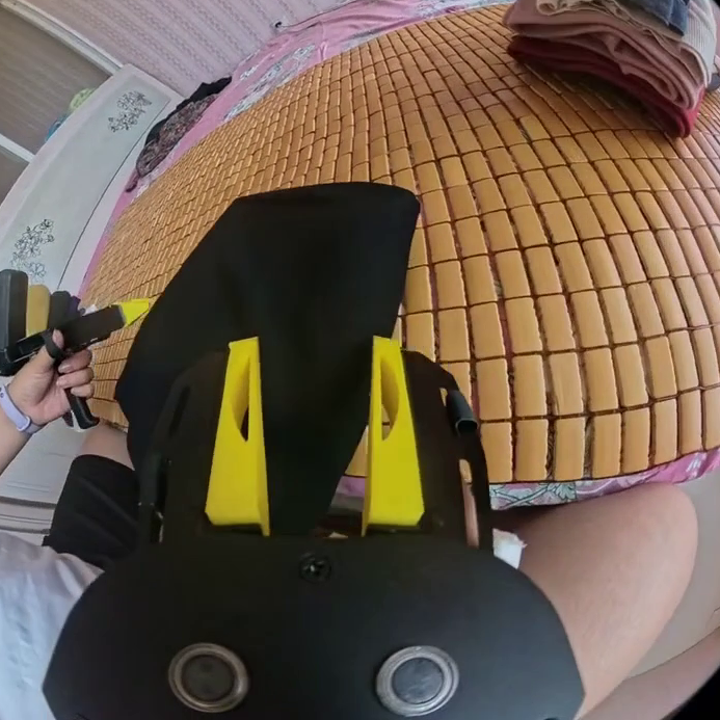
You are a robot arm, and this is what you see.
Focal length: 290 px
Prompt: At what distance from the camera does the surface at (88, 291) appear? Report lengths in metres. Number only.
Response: 0.751

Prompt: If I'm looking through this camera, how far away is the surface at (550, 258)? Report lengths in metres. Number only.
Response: 0.175

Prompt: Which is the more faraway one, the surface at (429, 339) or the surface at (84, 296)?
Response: surface at (84, 296)

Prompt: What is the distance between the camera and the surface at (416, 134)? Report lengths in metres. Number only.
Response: 0.257

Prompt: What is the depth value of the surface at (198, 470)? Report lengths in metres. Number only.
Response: 0.064

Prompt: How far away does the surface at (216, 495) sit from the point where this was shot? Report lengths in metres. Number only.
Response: 0.059

